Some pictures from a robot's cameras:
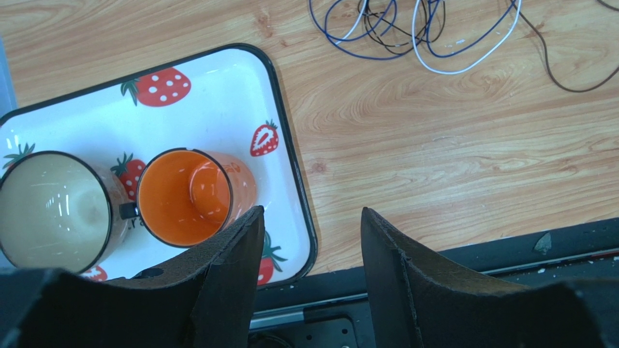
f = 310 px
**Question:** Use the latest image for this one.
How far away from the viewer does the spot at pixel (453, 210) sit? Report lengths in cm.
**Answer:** Around 33.1 cm.

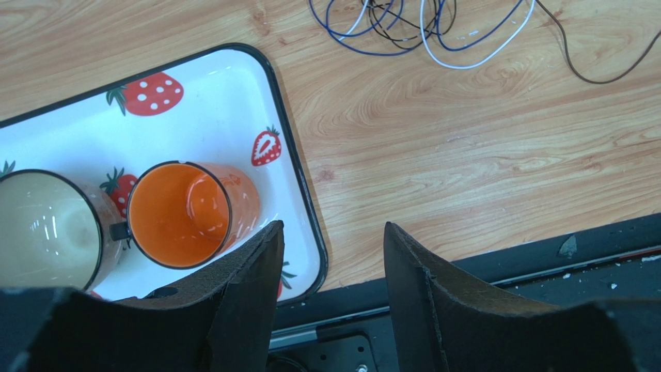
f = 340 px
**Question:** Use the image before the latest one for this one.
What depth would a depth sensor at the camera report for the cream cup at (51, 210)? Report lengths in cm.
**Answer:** Around 34.5 cm.

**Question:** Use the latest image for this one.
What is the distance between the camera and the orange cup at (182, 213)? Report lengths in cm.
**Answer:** Around 33.4 cm.

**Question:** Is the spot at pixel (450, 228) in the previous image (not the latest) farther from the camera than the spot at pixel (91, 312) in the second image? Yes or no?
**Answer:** Yes.

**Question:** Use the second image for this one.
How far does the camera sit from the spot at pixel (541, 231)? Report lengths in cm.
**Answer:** Around 32.5 cm.

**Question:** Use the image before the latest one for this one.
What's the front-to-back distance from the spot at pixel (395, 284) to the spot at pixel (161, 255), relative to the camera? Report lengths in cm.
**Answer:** Around 27.9 cm.

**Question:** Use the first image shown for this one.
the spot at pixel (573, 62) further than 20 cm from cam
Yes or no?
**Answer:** Yes.

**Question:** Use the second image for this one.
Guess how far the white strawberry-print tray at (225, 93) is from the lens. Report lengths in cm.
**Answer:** Around 34.1 cm.

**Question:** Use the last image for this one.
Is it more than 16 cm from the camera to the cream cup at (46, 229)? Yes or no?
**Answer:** Yes.

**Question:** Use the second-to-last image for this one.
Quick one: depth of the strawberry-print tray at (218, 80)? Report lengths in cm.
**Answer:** Around 34.9 cm.

